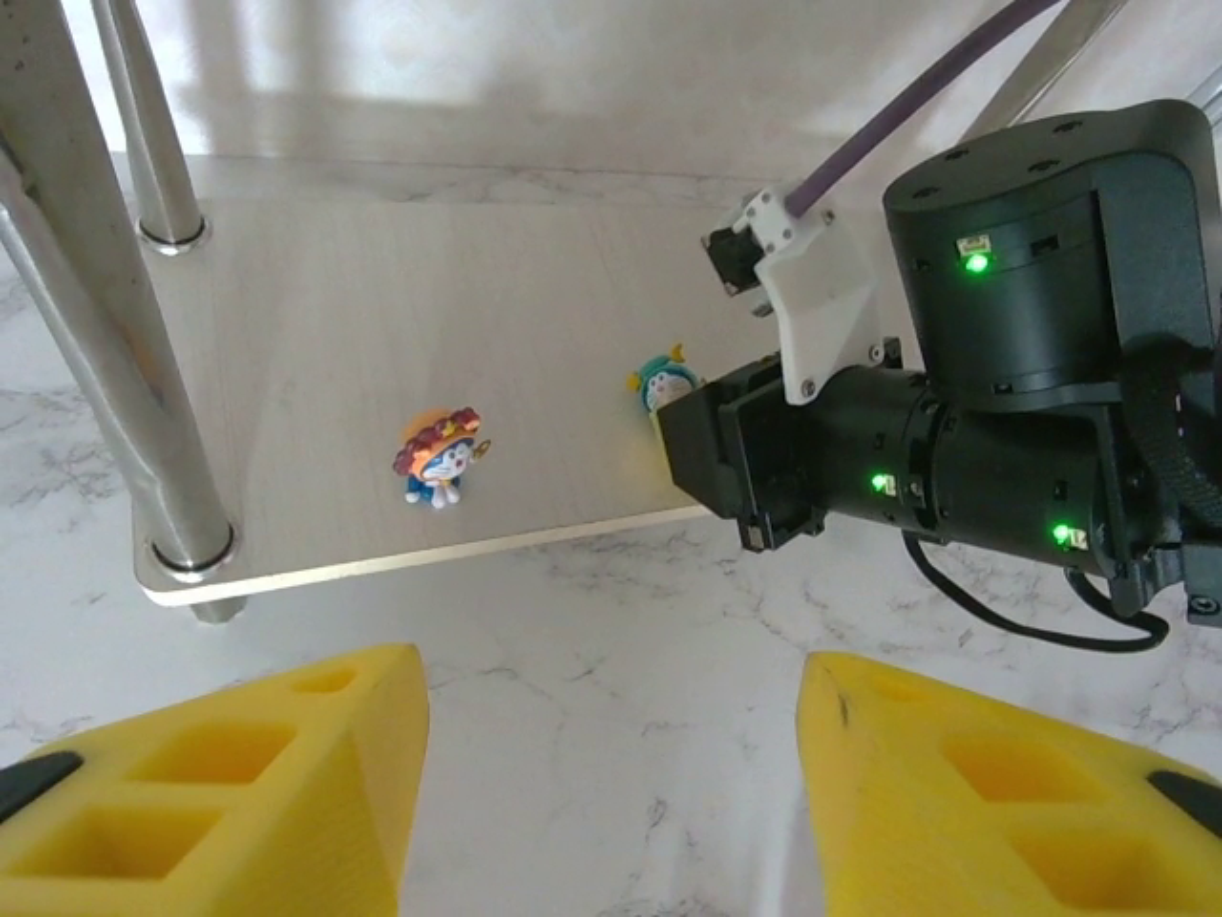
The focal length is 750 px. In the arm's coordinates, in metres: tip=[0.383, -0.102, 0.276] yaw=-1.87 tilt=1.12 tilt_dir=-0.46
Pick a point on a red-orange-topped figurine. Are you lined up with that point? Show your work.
Red-orange-topped figurine: pixel (442, 459)
Going straight down, the gripper lands at: (418, 855)
Offset right in the picture: about -0.021 m, after correcting for the viewing angle (in raw pixels, the point is right of the landing spot)
Offset up in the picture: about 0.128 m
Picture right, in the arm's axes = (cos(yaw), sin(yaw)) = (cos(-1.87), sin(-1.87)) = (-0.295, -0.956)
Picture up, in the arm's axes = (-sin(yaw), cos(yaw)) = (0.956, -0.295)
Move = offset right * picture right + offset up * picture up = -0.021 * (-0.295, -0.956) + 0.128 * (0.956, -0.295) = (0.129, -0.018) m
Target = tip + move = (0.383, -0.102) + (0.129, -0.018) = (0.512, -0.120) m
Distance to move = sqrt(0.129^2 + (-0.018)^2) = 0.130 m
Lined up (within 0.02 m)? 0.130 >= 0.02, so no
